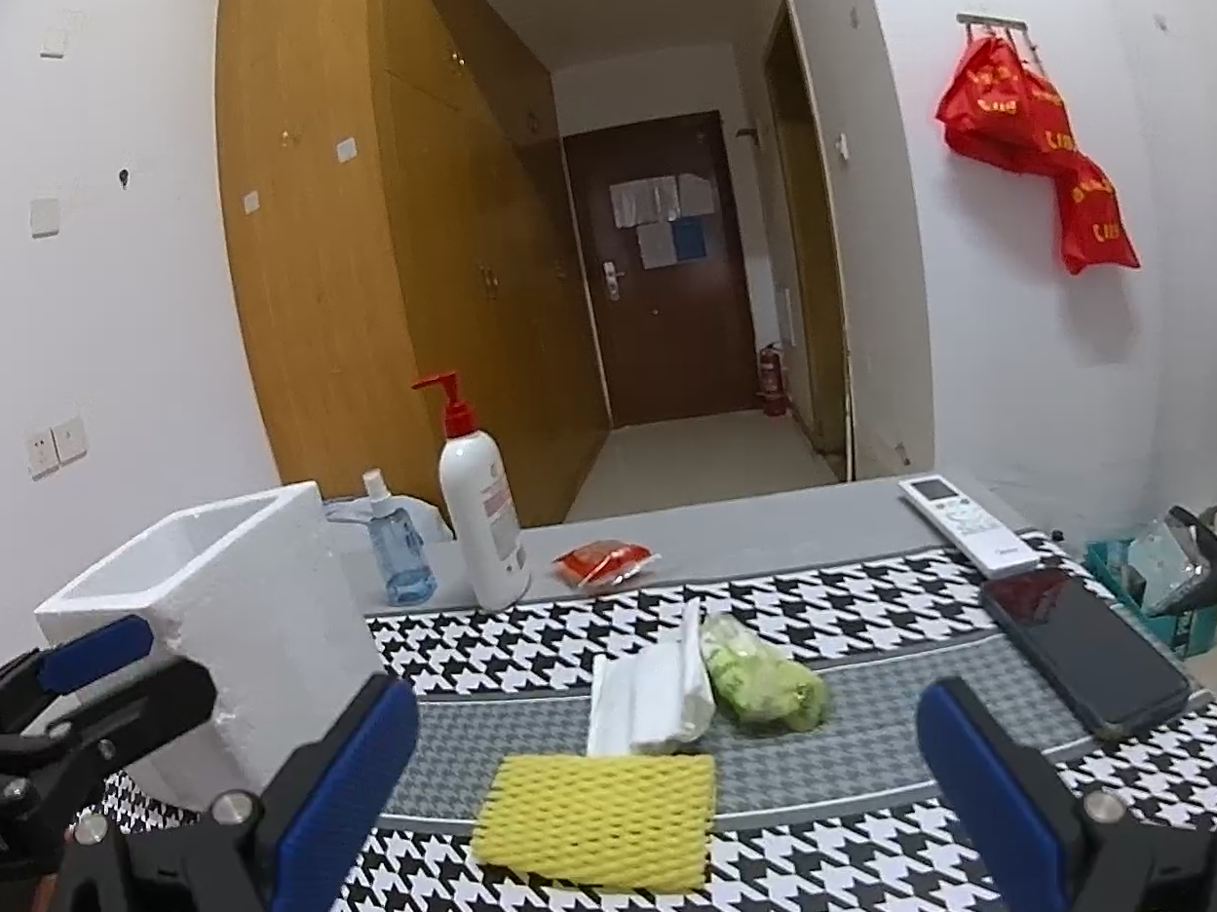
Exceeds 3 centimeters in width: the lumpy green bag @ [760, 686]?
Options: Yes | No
Yes
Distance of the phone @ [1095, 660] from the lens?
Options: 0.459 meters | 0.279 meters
0.279 meters
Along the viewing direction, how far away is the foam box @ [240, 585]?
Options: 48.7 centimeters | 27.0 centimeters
27.0 centimeters
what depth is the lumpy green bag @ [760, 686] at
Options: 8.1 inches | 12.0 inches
12.0 inches
